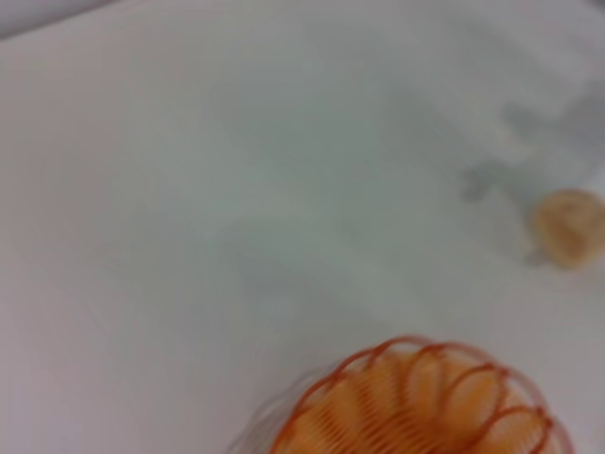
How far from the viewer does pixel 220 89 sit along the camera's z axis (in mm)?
474

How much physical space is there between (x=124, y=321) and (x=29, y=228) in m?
0.083

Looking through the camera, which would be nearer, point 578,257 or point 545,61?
point 578,257

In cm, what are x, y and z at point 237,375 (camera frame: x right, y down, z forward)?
(-3.3, 8.3, 32.9)

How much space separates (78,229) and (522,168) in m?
0.386

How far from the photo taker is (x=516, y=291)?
0.434 m

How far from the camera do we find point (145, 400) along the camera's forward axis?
30.5 centimetres

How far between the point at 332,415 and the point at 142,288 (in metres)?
0.133

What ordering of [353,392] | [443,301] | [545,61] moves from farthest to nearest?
1. [545,61]
2. [443,301]
3. [353,392]

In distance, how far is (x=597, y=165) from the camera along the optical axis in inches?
22.50

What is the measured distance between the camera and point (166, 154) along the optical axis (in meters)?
0.413

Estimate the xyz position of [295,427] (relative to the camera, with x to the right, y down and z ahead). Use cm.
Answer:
(-0.1, 10.7, 31.3)

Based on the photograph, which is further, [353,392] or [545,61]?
[545,61]

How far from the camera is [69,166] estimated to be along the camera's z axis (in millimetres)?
382

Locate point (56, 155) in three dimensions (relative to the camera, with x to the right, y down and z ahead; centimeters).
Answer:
(-15.9, -4.9, 38.4)

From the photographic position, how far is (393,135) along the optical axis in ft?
1.657

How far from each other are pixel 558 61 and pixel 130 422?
0.624m

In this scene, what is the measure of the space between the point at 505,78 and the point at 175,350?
18.69 inches

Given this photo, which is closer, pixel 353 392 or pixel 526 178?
pixel 353 392

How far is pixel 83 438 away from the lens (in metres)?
0.286

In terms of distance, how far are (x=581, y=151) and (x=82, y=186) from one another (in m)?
0.470

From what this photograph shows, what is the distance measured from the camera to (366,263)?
40.7cm

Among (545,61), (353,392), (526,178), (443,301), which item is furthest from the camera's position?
(545,61)
